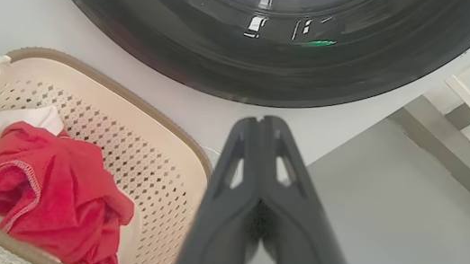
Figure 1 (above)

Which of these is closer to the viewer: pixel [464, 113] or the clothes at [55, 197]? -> clothes at [55, 197]
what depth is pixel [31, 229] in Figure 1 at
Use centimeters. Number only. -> 40.5
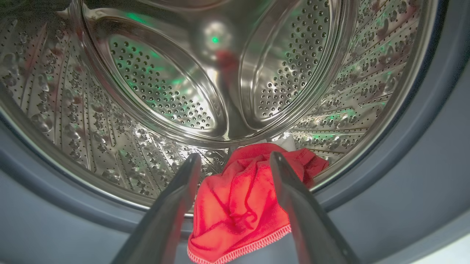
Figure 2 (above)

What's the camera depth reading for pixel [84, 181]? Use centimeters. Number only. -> 17.1
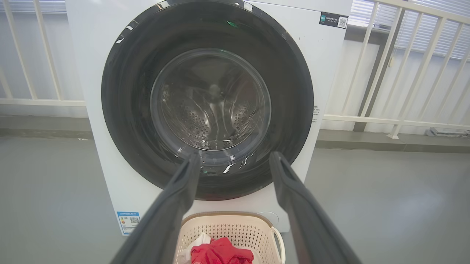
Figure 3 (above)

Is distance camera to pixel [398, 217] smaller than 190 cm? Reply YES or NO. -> YES
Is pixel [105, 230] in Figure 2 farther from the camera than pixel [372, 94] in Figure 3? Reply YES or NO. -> NO
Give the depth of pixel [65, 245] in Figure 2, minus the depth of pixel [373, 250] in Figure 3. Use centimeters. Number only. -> -47.2
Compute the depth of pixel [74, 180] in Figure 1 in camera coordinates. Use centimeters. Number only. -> 42.4
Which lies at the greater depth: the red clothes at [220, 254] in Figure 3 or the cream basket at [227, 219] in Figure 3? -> cream basket
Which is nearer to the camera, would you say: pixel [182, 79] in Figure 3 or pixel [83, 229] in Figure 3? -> pixel [182, 79] in Figure 3
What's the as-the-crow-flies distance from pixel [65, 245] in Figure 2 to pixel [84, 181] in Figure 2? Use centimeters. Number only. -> 5.9
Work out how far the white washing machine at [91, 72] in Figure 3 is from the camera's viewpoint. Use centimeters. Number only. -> 36.8
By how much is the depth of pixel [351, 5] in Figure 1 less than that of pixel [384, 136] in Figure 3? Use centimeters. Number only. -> 108.4
